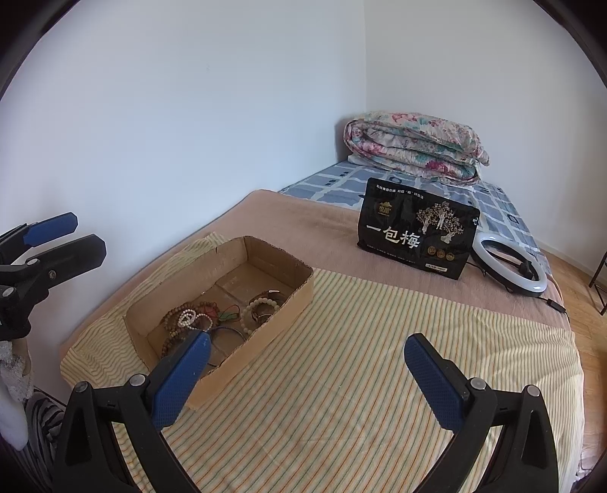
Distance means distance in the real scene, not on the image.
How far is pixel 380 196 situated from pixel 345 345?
0.290 m

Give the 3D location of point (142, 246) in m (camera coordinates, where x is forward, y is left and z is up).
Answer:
(0.443, 0.377, 0.040)

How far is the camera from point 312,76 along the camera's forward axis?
2.397ft

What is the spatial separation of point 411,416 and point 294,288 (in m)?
0.266

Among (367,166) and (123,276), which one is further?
(367,166)

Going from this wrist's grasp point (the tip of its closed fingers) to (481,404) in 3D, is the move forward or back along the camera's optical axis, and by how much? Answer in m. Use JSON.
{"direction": "back", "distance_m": 0.083}

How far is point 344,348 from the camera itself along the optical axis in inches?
11.79

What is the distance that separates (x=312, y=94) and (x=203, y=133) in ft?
1.845

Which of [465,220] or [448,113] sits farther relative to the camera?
[448,113]

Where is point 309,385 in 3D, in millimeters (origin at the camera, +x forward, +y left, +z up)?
(258, -4, -148)

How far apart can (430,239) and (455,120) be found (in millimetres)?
1290

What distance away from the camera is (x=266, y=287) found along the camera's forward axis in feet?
1.265

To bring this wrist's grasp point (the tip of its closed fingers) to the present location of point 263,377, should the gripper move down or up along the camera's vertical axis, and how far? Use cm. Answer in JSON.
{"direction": "down", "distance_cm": 10.8}

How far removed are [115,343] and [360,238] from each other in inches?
20.54

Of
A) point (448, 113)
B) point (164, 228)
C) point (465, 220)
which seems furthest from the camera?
point (448, 113)

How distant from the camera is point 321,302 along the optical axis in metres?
0.370

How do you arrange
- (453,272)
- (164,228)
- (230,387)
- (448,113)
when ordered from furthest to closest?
(448,113)
(164,228)
(453,272)
(230,387)

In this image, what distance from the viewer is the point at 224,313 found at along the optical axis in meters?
0.341

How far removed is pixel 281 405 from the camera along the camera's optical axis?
23.7 centimetres

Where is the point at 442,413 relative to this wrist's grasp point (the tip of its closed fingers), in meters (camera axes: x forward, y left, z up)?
(-0.071, -0.046, -0.016)

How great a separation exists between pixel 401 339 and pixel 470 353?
0.384ft

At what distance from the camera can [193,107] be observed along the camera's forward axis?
41.8 cm

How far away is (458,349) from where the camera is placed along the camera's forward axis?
0.275 metres

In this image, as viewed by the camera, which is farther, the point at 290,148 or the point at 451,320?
the point at 290,148

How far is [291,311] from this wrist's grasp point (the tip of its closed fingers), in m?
0.192

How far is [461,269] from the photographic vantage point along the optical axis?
0.385 metres

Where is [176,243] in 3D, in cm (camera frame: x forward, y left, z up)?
(52.9, 33.0, 5.2)
